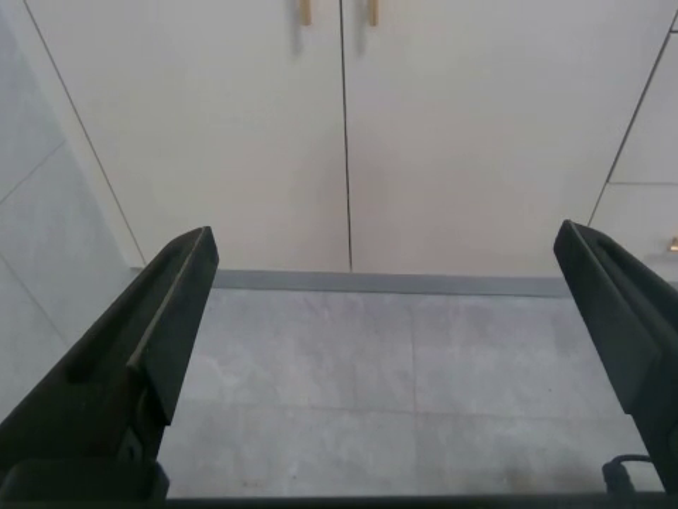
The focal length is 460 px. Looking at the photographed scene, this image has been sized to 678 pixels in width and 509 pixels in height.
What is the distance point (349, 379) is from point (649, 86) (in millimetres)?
667

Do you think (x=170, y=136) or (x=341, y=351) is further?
(x=341, y=351)

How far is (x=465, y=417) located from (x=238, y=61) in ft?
2.218

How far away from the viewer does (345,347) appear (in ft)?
2.988

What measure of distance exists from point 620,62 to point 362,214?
43.8cm

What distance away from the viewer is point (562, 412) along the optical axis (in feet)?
2.578

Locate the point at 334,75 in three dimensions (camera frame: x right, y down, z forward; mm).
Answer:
(-5, -249, 637)

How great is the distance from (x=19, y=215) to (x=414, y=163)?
0.579 m

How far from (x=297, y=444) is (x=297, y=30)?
0.636 metres

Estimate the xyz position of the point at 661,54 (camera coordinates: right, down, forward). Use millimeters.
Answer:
(429, -266, 583)

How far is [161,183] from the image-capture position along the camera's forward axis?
78.3 centimetres

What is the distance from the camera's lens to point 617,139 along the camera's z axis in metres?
0.668

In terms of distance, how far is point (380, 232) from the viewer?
0.832 metres

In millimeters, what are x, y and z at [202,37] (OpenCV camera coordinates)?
(-180, -289, 613)

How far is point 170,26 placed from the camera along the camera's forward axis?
60.6cm

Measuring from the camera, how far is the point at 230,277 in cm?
101.2

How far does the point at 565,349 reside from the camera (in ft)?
2.886

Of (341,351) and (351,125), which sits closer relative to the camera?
(351,125)

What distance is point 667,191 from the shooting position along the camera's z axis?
72.6 centimetres

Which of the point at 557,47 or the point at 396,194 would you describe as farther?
the point at 396,194

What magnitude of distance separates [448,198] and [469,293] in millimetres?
307
